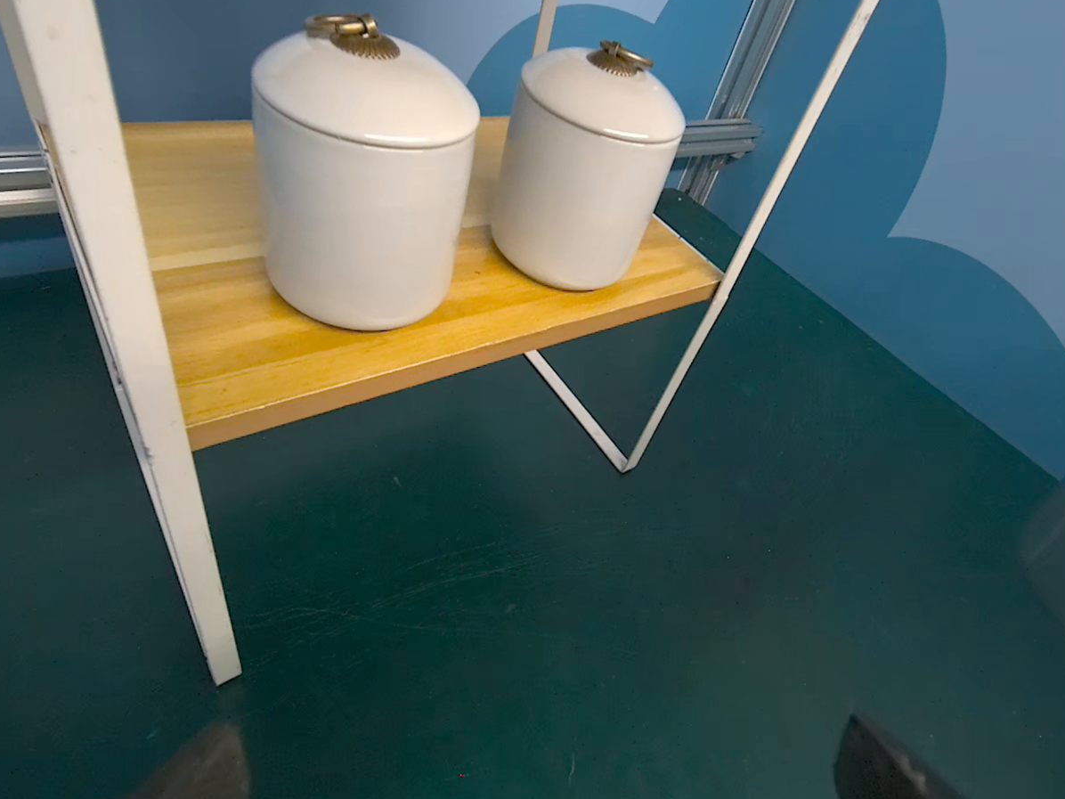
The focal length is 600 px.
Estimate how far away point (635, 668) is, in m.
0.342
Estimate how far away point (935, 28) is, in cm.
61.1
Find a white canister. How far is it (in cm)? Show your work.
Location: (362, 111)
Opposite edges: (261, 179), (470, 165)
Apparent size = sqrt((470 - 261)^2 + (179 - 165)^2) = 209 px
True size ≈ 6.8 cm
Depth = focal length * true size / apparent size = 600 * 6.8 / 209 = 19.5 cm
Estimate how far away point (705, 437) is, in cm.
48.7
